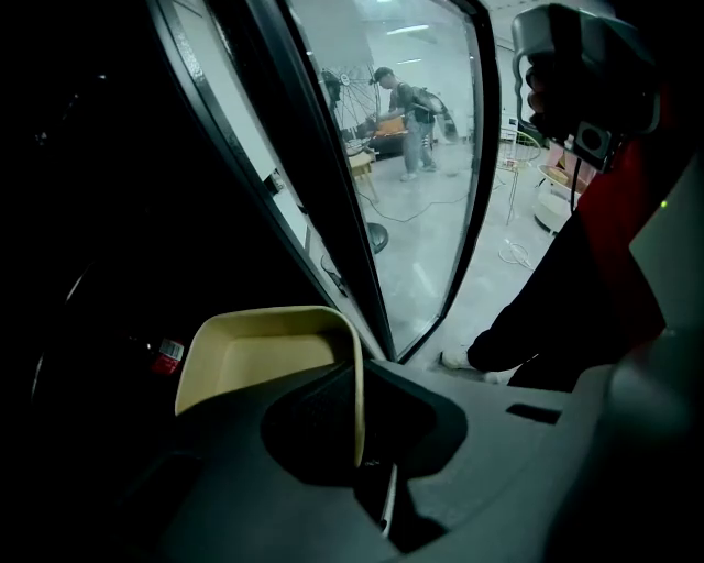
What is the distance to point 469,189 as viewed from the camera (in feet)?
0.97

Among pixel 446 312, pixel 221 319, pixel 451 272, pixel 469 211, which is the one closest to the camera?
pixel 221 319

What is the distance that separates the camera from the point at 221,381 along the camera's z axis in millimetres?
125

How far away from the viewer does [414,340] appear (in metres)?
0.76

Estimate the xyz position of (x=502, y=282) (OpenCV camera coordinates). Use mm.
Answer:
(934, 11, 843)

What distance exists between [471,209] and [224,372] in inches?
20.73

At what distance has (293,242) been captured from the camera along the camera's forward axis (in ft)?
0.46

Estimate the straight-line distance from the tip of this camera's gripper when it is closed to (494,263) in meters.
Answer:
1.26

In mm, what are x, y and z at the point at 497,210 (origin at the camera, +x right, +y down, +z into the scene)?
(1330, -647, 1185)

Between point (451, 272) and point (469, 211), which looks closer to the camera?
point (469, 211)

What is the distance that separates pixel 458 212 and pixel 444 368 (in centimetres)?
72.5

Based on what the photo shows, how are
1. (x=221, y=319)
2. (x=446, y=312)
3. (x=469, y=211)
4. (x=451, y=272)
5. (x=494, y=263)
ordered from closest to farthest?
1. (x=221, y=319)
2. (x=469, y=211)
3. (x=451, y=272)
4. (x=446, y=312)
5. (x=494, y=263)

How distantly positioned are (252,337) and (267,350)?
0.02m

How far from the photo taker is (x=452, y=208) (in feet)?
0.99

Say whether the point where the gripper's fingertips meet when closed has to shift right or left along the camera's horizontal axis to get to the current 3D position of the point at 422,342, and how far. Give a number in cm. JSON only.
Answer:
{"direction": "right", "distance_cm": 33.4}

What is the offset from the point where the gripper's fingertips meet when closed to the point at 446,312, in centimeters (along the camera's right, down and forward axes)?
(44.6, 10.8, 64.1)

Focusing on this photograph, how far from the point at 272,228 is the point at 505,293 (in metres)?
1.20

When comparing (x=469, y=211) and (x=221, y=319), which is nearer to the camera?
(x=221, y=319)

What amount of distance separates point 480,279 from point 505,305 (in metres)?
0.22

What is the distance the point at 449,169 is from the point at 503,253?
1159 mm

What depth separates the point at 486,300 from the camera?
81.5 centimetres

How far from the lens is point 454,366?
675mm

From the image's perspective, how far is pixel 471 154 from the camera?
9.14 inches

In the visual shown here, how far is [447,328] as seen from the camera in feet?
2.62

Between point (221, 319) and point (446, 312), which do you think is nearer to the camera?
point (221, 319)

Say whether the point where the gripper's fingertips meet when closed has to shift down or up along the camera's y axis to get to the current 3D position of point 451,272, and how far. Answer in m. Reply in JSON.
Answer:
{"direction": "up", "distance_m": 0.081}

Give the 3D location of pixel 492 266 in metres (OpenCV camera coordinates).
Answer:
(0.923, -0.091, 0.920)
